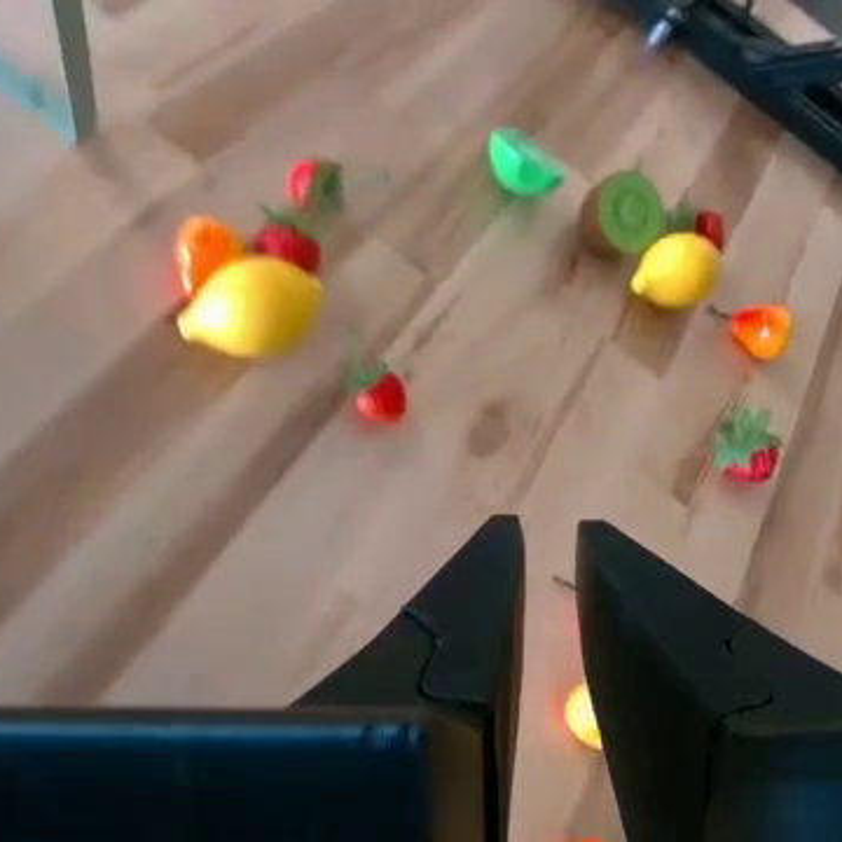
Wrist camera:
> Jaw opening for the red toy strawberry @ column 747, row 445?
Roughly 32 mm.
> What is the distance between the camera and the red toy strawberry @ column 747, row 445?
About 403 mm from the camera.
